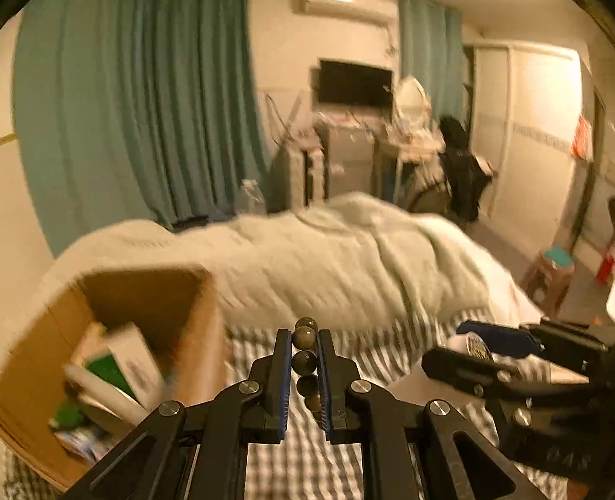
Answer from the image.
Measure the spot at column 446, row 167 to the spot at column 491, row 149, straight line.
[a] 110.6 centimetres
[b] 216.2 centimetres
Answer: a
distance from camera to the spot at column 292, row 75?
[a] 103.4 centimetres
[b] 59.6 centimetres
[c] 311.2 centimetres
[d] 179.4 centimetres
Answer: d
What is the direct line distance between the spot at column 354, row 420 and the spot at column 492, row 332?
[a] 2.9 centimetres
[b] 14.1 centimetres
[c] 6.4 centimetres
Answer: b
